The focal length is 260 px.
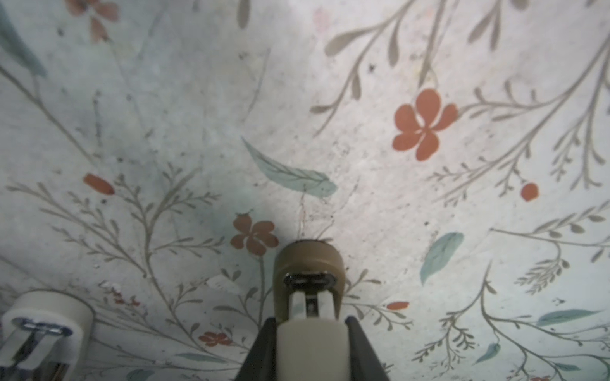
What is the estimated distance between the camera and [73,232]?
89 millimetres

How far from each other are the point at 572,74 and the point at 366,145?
54 mm

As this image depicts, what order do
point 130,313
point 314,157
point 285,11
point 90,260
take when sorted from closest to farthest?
1. point 285,11
2. point 314,157
3. point 90,260
4. point 130,313

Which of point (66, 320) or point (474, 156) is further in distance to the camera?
point (66, 320)

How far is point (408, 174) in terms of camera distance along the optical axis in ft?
0.266

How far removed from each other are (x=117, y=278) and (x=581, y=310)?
22.4 centimetres

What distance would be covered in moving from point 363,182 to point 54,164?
89mm

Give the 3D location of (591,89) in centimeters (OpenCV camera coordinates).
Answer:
(7.6, -2.5, 6.8)

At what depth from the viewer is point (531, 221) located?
0.096 metres

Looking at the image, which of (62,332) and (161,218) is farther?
(62,332)

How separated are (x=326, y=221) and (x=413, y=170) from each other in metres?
0.032

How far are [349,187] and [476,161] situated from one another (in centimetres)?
4.0

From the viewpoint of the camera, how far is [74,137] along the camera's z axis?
0.229 feet

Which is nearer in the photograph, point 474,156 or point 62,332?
point 474,156

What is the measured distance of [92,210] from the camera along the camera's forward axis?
84 millimetres

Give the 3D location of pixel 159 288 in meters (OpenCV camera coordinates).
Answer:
(-0.059, 0.037, 0.109)

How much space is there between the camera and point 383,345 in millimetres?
149

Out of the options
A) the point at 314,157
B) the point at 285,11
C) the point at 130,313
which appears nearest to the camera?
the point at 285,11

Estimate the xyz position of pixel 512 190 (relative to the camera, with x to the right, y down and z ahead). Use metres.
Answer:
(0.070, 0.000, 0.087)

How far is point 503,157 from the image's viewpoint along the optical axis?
7.9 cm

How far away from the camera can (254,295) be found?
0.377 ft

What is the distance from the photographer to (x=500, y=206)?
9.1 cm
